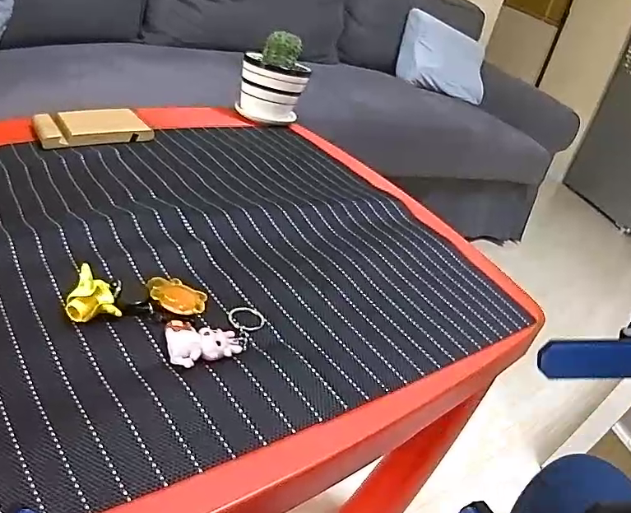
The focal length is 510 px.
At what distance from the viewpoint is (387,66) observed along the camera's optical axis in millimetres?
1661

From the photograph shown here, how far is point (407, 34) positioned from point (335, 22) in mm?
269

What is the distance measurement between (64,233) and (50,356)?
122 millimetres

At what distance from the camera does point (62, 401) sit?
0.764 ft

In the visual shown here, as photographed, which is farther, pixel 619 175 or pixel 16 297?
pixel 619 175

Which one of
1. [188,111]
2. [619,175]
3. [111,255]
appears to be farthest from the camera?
[619,175]

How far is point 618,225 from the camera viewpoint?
124.76 inches

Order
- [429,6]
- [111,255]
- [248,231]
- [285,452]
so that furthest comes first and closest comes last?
[429,6]
[248,231]
[111,255]
[285,452]

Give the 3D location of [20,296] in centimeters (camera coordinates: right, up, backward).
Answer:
(-18.9, -1.8, -28.7)

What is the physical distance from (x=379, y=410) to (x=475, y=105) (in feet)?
5.98

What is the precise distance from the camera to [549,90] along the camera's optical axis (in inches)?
129.52

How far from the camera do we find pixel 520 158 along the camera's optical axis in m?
1.61

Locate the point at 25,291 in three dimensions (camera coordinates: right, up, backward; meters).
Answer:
(-0.187, -0.016, -0.292)

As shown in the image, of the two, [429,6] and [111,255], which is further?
[429,6]

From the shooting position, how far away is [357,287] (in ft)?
1.36

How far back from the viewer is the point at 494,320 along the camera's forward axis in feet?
1.46

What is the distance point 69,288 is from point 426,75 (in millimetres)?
1582

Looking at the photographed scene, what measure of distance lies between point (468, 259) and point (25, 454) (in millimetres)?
459

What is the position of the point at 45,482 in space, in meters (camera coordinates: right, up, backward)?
(-0.124, -0.100, -0.192)

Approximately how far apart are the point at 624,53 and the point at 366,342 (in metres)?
3.63

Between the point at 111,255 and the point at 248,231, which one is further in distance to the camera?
the point at 248,231

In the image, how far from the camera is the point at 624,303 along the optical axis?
1.99 metres

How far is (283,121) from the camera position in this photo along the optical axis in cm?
69.8
